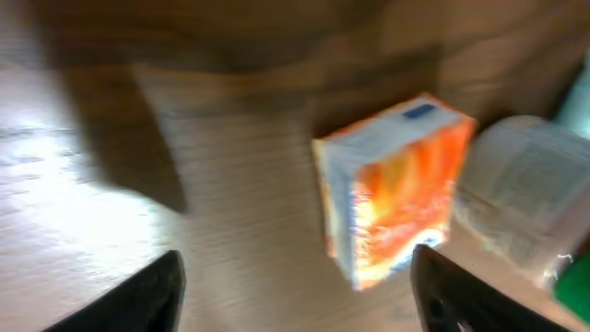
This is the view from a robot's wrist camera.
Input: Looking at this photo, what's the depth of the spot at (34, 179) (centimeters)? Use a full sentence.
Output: The distance from the camera to the spot at (34, 179) is 8.2 cm.
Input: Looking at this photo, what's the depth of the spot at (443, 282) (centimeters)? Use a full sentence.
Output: The distance from the camera to the spot at (443, 282) is 7.5 cm.
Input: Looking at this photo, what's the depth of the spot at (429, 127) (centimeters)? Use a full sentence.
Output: The distance from the camera to the spot at (429, 127) is 10.7 cm.
